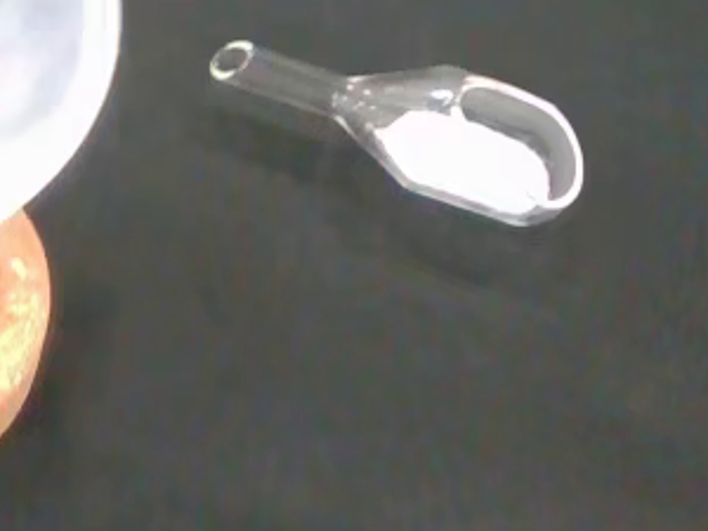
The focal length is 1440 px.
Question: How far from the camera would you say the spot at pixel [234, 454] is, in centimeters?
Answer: 36.0 centimeters

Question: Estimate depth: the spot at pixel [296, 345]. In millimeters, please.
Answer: 377 millimeters

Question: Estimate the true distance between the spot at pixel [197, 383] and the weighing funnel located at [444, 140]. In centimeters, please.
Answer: 10.0 centimeters

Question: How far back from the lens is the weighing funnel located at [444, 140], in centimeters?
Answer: 40.4 centimeters

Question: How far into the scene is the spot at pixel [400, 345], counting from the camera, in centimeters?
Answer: 38.6 centimeters

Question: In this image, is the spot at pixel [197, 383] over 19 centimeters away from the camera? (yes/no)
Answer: Yes

